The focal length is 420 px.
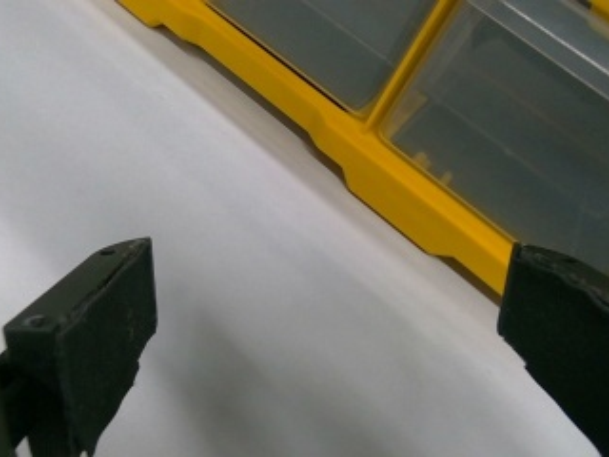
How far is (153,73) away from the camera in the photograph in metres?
0.203

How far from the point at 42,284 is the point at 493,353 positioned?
0.174 metres

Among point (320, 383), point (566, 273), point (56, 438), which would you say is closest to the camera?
point (56, 438)

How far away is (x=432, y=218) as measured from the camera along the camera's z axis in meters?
0.183

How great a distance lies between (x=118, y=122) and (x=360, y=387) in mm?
147

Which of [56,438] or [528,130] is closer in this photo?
[56,438]

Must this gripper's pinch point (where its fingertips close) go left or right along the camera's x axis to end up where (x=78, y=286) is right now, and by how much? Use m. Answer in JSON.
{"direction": "left", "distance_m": 0.042}

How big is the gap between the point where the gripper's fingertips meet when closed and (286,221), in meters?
0.068

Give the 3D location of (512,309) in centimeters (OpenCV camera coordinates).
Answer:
(4.6, 1.8, 9.4)

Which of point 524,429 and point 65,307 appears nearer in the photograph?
point 65,307

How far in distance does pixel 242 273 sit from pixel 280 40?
11.5cm

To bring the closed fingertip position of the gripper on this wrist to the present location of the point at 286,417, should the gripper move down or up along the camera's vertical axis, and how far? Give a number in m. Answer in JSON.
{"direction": "down", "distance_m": 0.054}

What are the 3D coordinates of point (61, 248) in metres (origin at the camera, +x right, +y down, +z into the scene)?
(-0.083, 0.007, 0.137)

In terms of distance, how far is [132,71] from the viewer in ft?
0.652

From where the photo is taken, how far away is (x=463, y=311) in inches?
7.25

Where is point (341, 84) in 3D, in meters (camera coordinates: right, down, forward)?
(0.017, -0.066, 0.191)

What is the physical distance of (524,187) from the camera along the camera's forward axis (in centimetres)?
16.9

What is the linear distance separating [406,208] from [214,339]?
10.2cm

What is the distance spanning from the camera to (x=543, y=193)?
0.545 feet

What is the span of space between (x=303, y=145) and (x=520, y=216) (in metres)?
0.104

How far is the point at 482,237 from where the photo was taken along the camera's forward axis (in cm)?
17.9

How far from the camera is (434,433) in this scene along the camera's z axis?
0.147 metres

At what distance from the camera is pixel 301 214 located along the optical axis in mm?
184

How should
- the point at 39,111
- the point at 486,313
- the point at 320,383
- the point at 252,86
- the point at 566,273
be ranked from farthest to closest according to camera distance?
the point at 252,86, the point at 486,313, the point at 39,111, the point at 320,383, the point at 566,273

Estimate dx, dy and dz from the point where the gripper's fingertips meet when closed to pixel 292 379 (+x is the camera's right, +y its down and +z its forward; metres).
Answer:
(-0.008, 0.045, 0.028)

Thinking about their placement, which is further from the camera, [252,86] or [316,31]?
[252,86]

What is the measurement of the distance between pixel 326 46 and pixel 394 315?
4.76 inches
